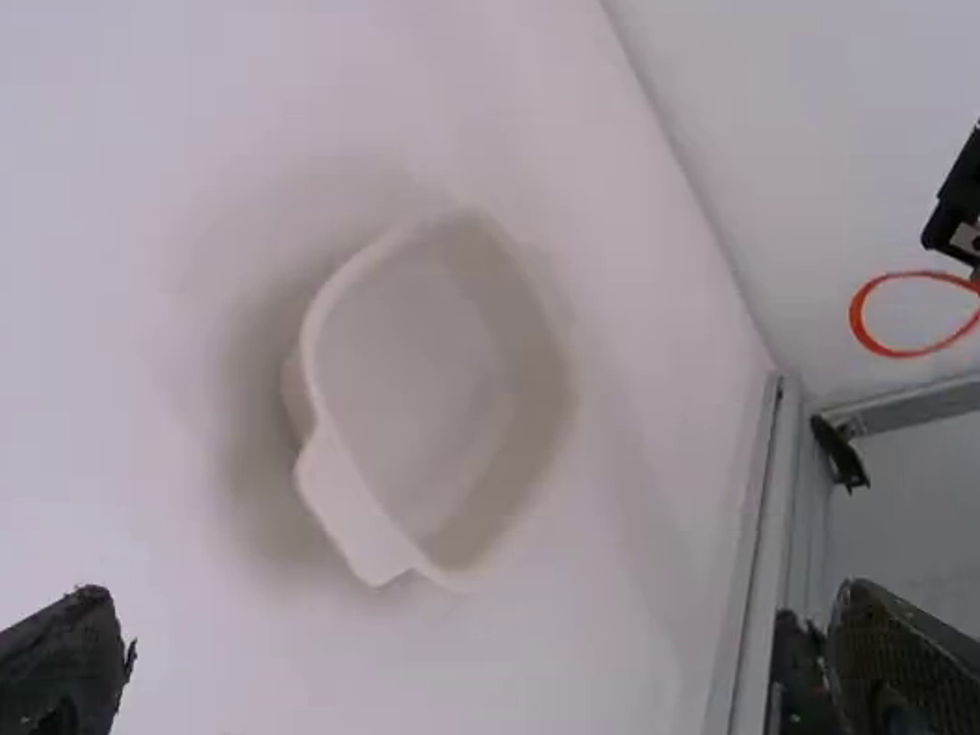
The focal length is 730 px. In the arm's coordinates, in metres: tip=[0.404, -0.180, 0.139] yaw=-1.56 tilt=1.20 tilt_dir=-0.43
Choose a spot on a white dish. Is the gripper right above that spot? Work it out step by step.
White dish: pixel (429, 372)
Spot straight below the gripper: (6, 713)
Offset right in the image ≈ 0.151 m
Offset up in the image ≈ 0.171 m
Image right, in the arm's axes = (cos(yaw), sin(yaw)) = (cos(-1.56), sin(-1.56)) = (0.011, -1.000)
Image up, in the arm's axes = (-sin(yaw), cos(yaw)) = (1.000, 0.011)
Move = offset right * image right + offset up * image up = 0.151 * (0.011, -1.000) + 0.171 * (1.000, 0.011) = (0.173, -0.149) m
Target = tip + move = (0.404, -0.180) + (0.173, -0.149) = (0.577, -0.329) m
Length of the move = sqrt(0.173^2 + (-0.149)^2) = 0.228 m
Lined up (within 0.02 m)? 0.228 >= 0.02, so no
